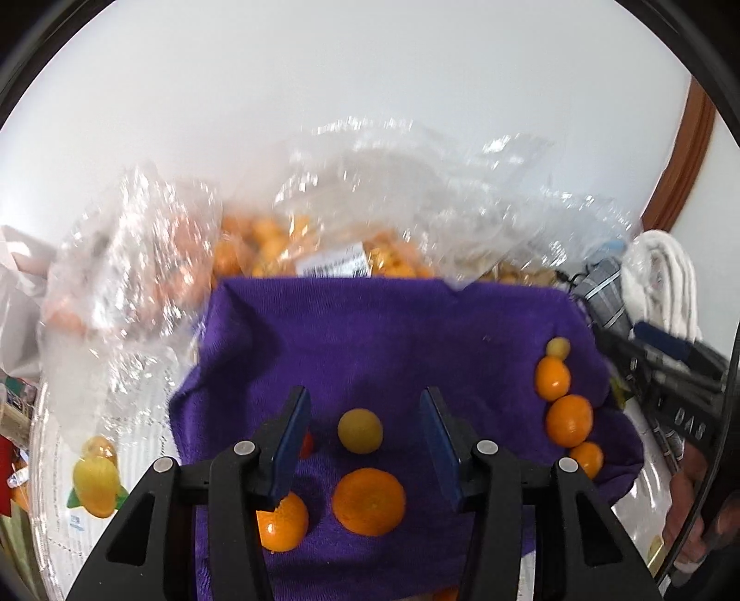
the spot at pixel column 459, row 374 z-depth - 210 mm
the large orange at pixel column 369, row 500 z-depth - 123 mm
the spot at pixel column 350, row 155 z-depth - 206 mm
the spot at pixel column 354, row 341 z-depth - 214 mm
